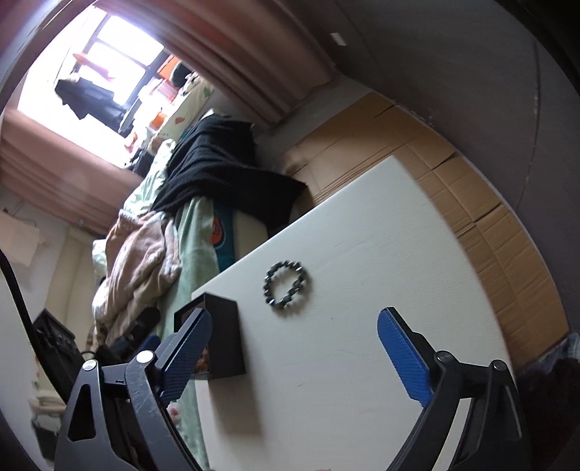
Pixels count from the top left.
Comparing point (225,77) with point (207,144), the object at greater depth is point (225,77).
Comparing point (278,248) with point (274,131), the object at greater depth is point (274,131).
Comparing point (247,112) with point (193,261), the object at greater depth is point (247,112).
